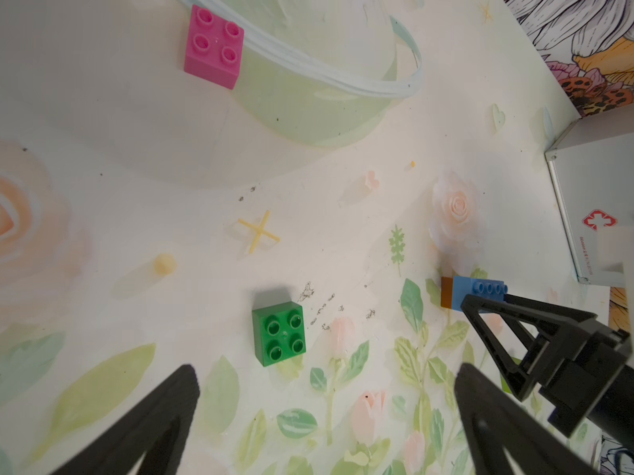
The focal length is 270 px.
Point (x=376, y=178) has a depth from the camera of 25.4 cm.
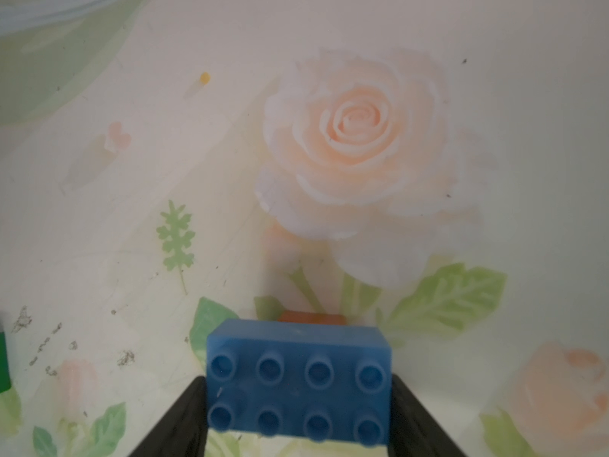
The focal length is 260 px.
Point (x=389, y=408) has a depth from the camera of 8.1 cm.
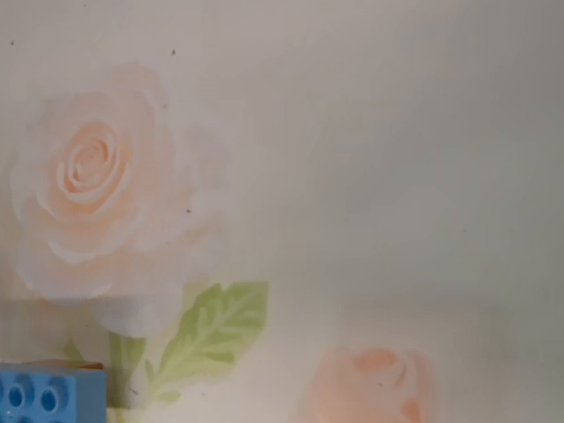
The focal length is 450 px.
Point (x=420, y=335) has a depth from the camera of 15.9 cm.
